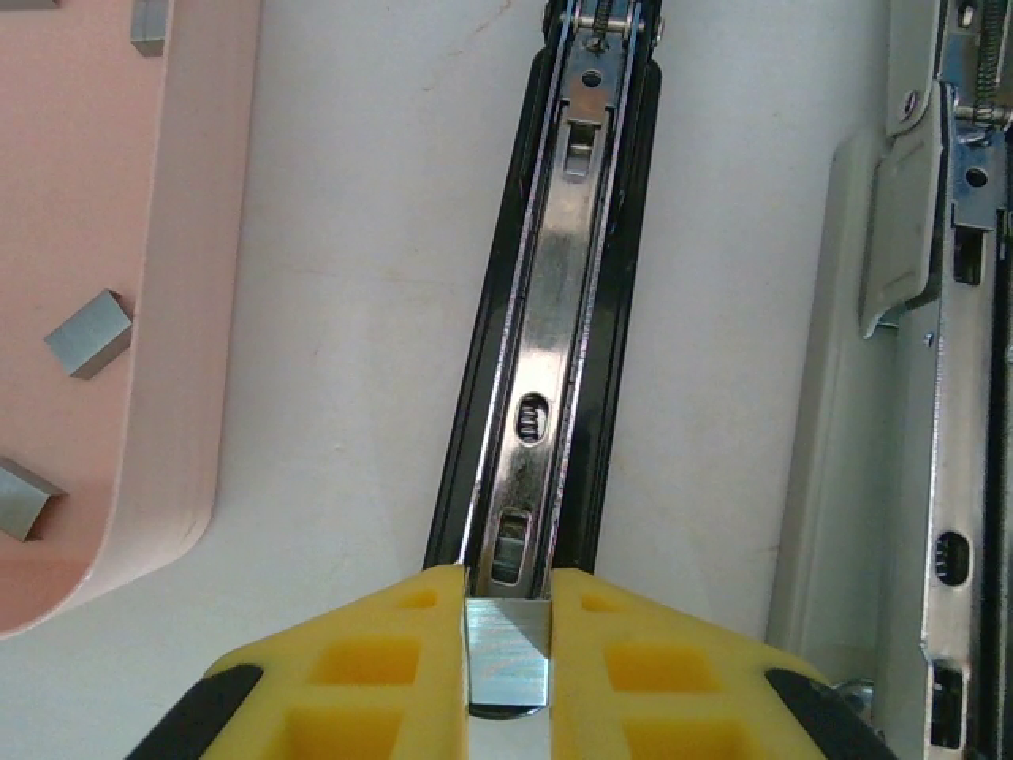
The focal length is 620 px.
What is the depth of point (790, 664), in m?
0.065
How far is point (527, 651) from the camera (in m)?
0.094
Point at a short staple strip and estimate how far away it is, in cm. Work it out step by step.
Position in the image: (507, 657)
Edge pixels: (508, 599), (508, 706)
Span in pixels = 706 - 599 = 107 px
Physical span ~ 1.6 cm
Distance = focal length * physical span / span in pixels = 620 * 1.6 / 107 = 9.3 cm
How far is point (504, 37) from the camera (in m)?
0.160
